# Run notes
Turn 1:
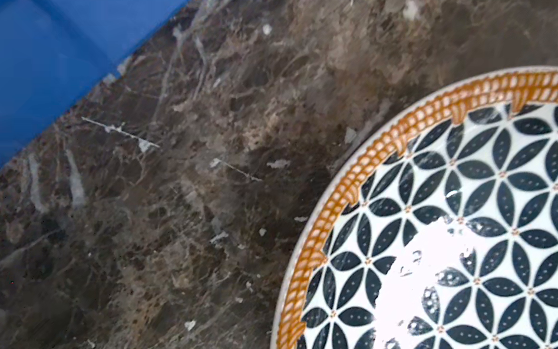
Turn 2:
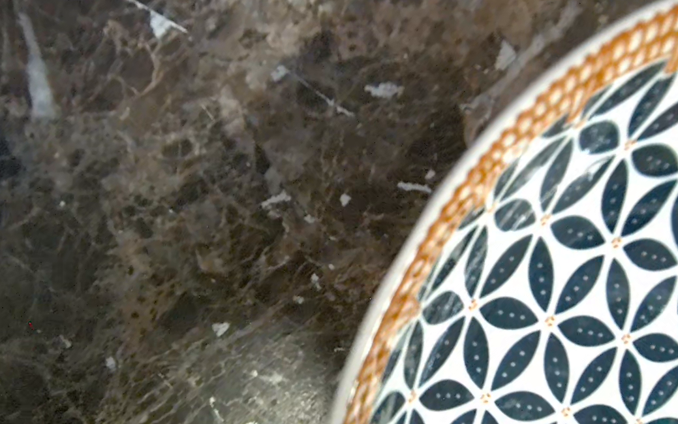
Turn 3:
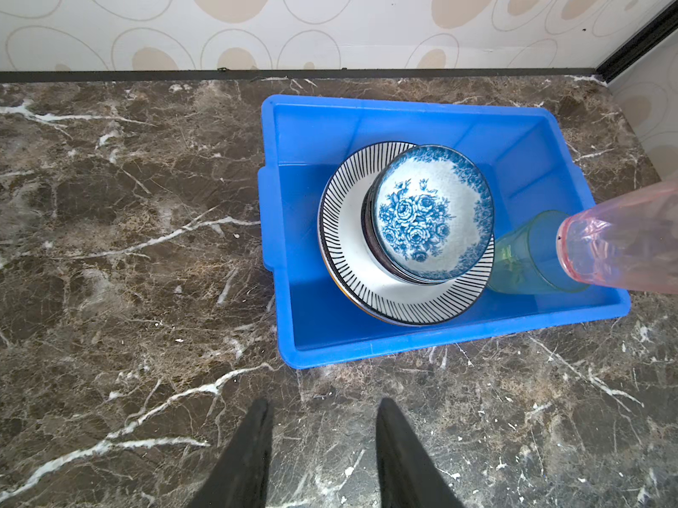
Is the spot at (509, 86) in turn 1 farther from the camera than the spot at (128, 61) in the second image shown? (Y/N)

Y

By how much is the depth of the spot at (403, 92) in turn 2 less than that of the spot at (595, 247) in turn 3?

11.5 cm

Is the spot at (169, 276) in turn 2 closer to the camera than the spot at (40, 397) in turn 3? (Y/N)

Y

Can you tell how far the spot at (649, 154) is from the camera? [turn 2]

11.8 cm

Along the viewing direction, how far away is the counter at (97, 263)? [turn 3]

28.6 cm

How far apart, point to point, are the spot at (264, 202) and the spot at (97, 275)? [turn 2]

5.1 cm

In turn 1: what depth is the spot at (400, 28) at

19.2 cm

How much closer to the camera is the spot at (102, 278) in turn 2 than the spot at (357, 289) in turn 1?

3.8 cm

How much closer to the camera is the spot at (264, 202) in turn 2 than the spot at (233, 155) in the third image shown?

23.4 cm

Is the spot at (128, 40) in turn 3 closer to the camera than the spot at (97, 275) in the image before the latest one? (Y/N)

N

